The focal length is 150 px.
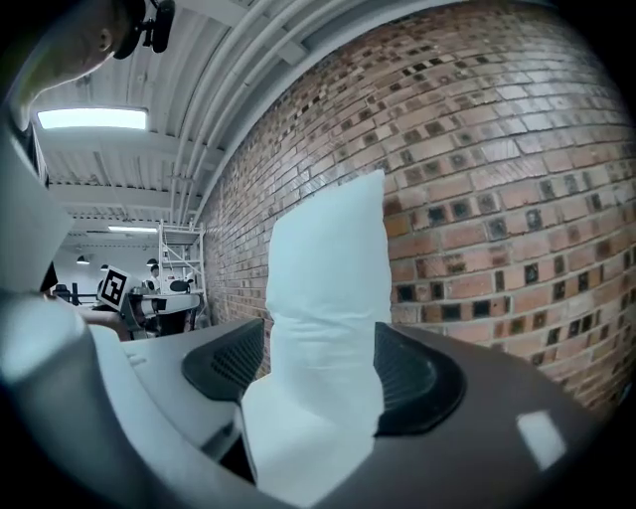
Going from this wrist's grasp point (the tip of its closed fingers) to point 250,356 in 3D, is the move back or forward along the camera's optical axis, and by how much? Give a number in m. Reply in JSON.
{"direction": "back", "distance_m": 0.038}

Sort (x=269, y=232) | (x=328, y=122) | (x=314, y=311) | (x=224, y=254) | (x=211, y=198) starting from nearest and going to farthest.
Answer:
(x=314, y=311), (x=328, y=122), (x=269, y=232), (x=224, y=254), (x=211, y=198)

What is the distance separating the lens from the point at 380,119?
38.6 centimetres

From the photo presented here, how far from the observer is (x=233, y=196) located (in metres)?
1.138

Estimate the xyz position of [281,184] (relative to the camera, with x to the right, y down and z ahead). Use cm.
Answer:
(-18.4, -32.5, 69.9)

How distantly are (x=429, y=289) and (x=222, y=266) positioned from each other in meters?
1.542

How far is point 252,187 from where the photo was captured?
90.2cm

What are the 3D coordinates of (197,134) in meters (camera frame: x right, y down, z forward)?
(-1.532, -1.453, 1.296)

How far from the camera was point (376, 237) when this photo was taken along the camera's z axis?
293mm

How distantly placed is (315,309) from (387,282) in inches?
6.06

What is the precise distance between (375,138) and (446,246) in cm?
38.6

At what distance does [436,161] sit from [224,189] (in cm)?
169.4

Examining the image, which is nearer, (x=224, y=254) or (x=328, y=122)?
(x=328, y=122)

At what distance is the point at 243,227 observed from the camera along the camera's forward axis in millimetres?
964

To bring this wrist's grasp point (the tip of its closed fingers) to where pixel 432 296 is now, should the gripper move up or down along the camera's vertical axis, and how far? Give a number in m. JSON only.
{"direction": "down", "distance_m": 0.065}

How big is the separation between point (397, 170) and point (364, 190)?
0.164 meters

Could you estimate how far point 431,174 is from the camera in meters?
0.312

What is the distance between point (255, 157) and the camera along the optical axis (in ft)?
2.968

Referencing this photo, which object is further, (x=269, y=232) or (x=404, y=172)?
(x=269, y=232)

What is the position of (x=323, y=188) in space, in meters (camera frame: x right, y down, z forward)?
(0.017, -0.229, 0.536)

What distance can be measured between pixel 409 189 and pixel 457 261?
0.221 m

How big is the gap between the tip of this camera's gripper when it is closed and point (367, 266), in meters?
0.198

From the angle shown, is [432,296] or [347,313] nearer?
[347,313]

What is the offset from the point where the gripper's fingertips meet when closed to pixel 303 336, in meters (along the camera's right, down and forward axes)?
(-0.025, 0.129, 0.184)

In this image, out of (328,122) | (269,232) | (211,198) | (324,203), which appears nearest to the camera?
(324,203)

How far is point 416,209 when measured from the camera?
34.4 cm

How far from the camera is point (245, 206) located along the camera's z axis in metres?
0.954
